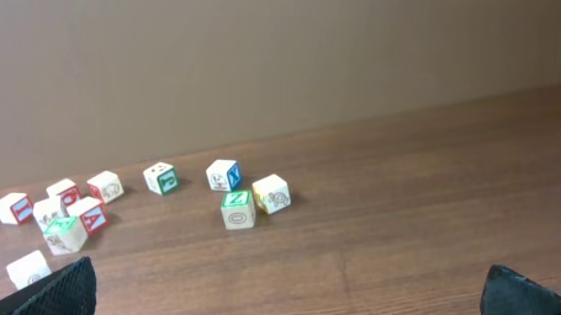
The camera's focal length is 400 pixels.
Estimate depth: the surface at 333,86. Answer in millimeters.
Answer: 616
How far back from the lens is the surface at 514,267? Answer in millimeters.
Answer: 331
So how far away from us is the surface at 53,244 in this picture? Answer in millimeters.
Answer: 452
What distance separates the surface at 51,64 from the camera? Answer in millimeters.
Answer: 566
Find the real distance, not the image one, between the surface at 53,244 and the surface at 514,46. Answer in millimeters.
Answer: 695
How far does the camera sit from the surface at 514,46? Answer in millimeters.
Answer: 608
Estimate the distance that separates the surface at 403,22 and the surface at 333,86. Answer in millimeters.
Answer: 140
Judging from the image, how far is the surface at 51,64 from the surface at 514,267? Answer in millimeters.
Answer: 614
